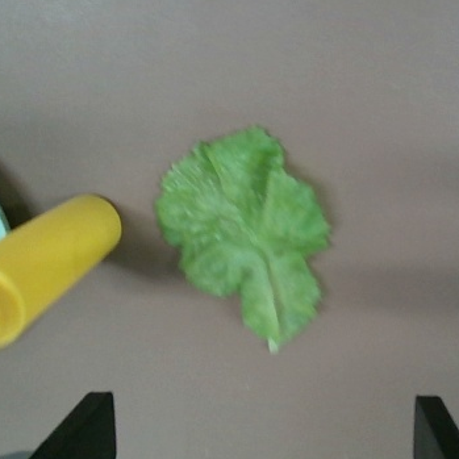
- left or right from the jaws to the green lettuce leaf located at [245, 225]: left
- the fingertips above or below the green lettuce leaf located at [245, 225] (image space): below
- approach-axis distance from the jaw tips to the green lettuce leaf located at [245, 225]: 20 cm
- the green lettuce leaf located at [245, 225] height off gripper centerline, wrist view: up: 3 cm
